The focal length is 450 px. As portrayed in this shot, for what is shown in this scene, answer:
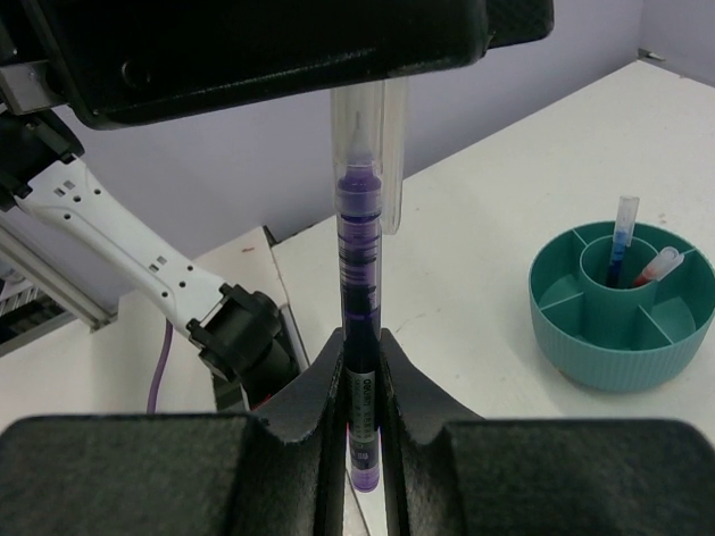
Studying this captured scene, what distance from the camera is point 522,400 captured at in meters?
0.438

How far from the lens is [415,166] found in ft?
2.565

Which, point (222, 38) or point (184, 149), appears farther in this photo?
point (184, 149)

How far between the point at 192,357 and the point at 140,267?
232 mm

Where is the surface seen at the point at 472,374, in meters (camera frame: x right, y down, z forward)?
(0.123, 0.114, 0.474)

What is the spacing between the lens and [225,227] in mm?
733

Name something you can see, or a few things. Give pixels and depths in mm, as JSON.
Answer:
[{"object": "blue pen", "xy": [620, 239], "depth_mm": 377}, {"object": "purple pen", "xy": [360, 278], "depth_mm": 105}, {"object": "teal organizer", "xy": [615, 363], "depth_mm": 357}, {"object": "red-tipped pen", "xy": [657, 267], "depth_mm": 328}]

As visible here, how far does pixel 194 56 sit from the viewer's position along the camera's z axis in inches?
3.13

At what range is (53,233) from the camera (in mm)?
650

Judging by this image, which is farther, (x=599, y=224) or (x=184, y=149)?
(x=184, y=149)

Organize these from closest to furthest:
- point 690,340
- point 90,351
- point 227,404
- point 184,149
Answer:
point 690,340 < point 227,404 < point 184,149 < point 90,351

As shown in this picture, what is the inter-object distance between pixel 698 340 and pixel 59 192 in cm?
55.5

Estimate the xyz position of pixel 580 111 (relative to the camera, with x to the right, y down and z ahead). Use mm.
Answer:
(357, -250, 704)

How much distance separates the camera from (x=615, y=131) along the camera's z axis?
0.650 metres

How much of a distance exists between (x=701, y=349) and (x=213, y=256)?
0.663 metres

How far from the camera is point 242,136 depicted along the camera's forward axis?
650 mm

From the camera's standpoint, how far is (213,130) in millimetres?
631

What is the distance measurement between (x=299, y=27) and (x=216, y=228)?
696mm
